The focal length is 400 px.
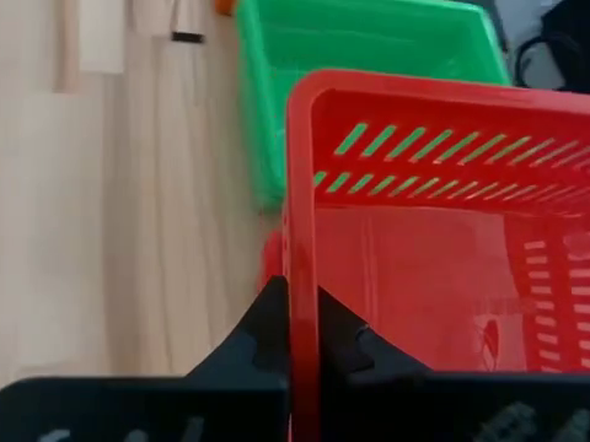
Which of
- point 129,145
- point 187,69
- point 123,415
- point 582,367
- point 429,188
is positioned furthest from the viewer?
point 187,69

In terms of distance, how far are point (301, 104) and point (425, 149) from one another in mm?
56

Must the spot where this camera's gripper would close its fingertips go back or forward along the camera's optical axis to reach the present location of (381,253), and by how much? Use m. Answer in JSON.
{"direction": "forward", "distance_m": 0.060}

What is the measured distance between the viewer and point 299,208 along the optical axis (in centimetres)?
8.4

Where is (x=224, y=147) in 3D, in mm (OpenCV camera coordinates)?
(-74, -75, 408)

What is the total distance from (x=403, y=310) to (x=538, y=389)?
13.3 cm

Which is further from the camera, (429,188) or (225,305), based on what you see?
(225,305)

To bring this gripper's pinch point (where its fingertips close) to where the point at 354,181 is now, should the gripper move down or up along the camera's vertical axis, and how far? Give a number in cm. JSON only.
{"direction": "up", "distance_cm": 3.4}

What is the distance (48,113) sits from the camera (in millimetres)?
347

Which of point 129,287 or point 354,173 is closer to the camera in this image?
point 354,173

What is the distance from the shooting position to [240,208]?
15.61 inches

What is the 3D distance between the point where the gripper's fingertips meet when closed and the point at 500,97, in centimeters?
7.5

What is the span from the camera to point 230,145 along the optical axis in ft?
1.349

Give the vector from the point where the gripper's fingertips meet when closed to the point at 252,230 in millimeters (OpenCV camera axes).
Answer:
(-42, -10, 286)

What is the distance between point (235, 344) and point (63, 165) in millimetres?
345

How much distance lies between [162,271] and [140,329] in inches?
2.09

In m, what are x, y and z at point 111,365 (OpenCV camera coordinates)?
(-0.152, 0.119, 0.313)

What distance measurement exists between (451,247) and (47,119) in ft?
1.162

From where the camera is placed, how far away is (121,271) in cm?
33.5

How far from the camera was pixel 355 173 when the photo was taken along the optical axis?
146 millimetres

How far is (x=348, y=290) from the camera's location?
162mm

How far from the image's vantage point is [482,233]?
0.603 feet

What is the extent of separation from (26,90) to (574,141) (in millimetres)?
408

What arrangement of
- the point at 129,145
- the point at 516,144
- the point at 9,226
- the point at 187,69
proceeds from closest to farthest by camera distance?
the point at 516,144
the point at 9,226
the point at 129,145
the point at 187,69

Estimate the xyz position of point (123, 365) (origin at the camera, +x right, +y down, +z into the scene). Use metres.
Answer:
(-0.143, 0.120, 0.317)

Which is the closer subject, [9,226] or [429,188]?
[429,188]

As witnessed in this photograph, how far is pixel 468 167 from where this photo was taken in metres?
0.146
